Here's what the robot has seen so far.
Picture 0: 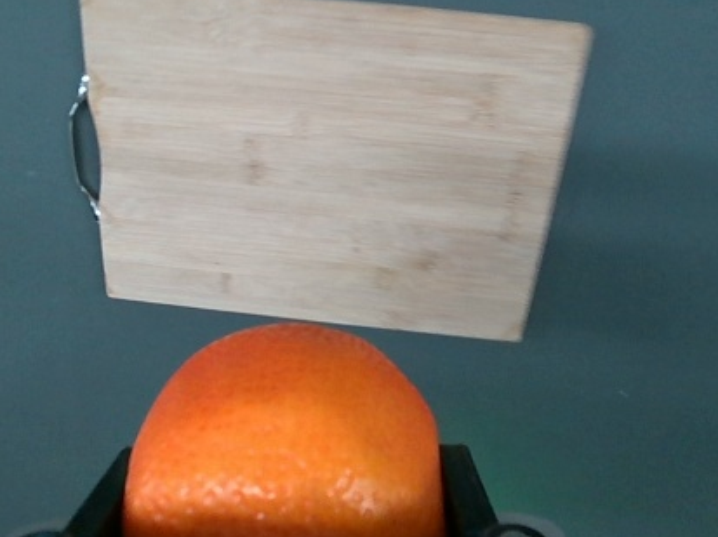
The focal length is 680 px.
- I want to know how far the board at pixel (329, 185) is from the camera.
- 47.9 centimetres
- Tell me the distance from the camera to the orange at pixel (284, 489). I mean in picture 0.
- 11.8 centimetres
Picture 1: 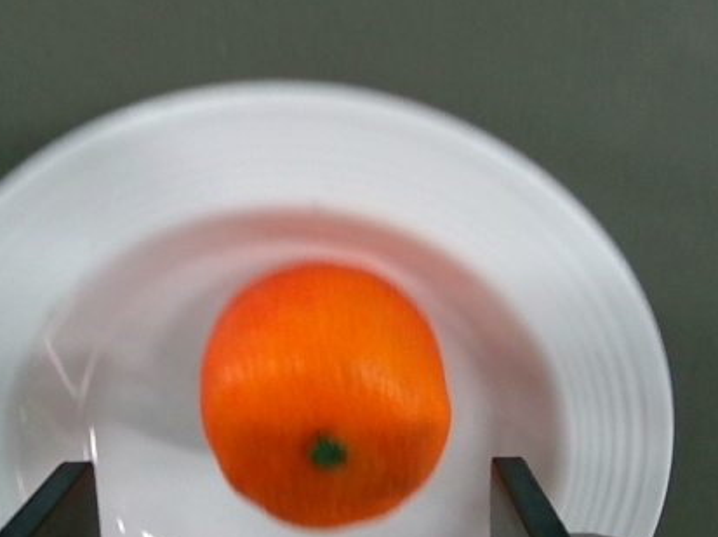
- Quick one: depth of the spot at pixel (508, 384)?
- 20.5 centimetres
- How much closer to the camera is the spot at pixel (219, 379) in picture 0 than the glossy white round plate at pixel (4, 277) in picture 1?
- 3.5 centimetres
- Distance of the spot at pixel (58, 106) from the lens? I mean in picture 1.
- 19.0 centimetres
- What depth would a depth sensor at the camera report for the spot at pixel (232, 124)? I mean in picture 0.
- 46.2 centimetres
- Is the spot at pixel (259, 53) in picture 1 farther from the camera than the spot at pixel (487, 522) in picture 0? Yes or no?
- yes
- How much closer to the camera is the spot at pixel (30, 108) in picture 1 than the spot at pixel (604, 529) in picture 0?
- 44.4 centimetres
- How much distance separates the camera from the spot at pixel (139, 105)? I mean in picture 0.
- 45.9 centimetres
